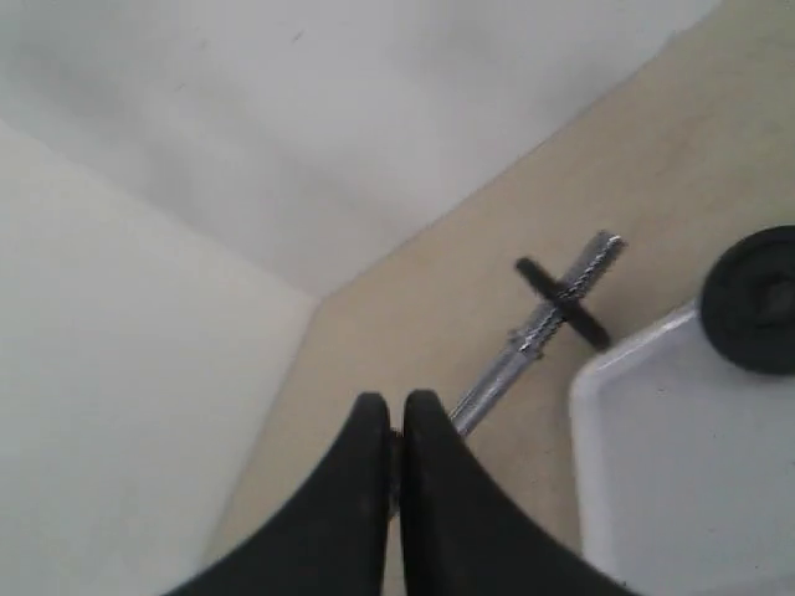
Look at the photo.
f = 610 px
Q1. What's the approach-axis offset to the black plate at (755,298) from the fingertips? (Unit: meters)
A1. 0.236 m

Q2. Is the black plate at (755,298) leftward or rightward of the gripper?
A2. Right

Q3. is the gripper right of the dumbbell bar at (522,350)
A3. No

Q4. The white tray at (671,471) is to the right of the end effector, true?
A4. Yes

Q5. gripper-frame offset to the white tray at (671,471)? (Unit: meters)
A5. 0.169 m to the right / 0.171 m down / 0.204 m forward

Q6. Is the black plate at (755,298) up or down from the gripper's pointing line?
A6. Down

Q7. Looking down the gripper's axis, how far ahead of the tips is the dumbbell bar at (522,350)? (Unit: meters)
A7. 0.321 m

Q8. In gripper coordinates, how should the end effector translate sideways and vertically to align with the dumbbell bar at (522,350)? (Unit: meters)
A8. 0.103 m to the right / 0.151 m down

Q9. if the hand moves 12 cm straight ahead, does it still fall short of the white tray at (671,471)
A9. Yes

